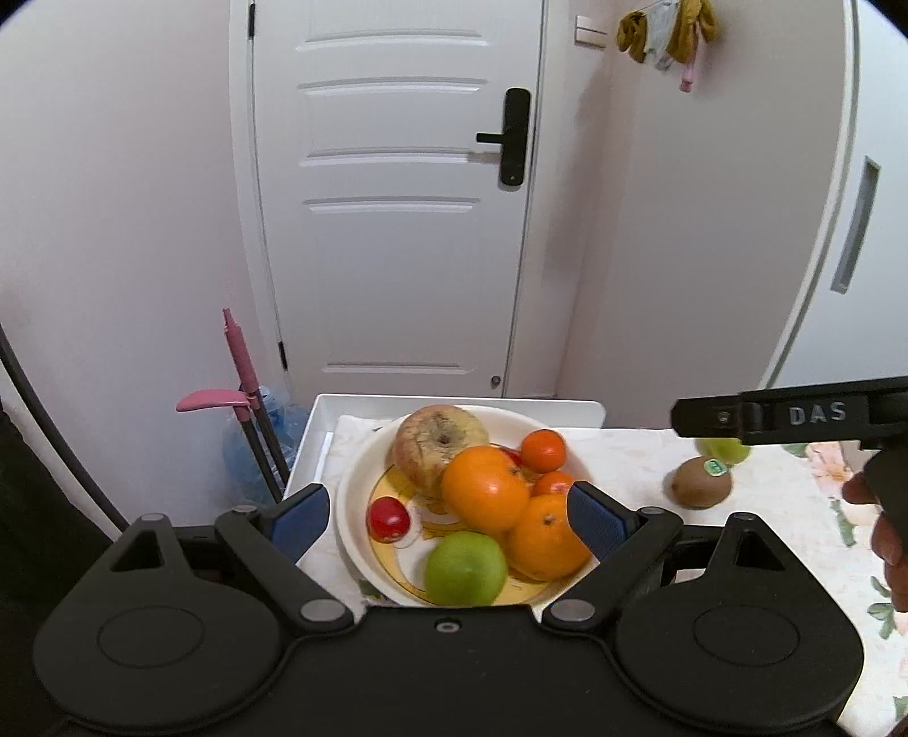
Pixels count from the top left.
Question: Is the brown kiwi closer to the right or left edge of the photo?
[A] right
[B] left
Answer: A

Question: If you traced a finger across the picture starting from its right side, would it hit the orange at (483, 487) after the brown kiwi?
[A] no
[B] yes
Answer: B

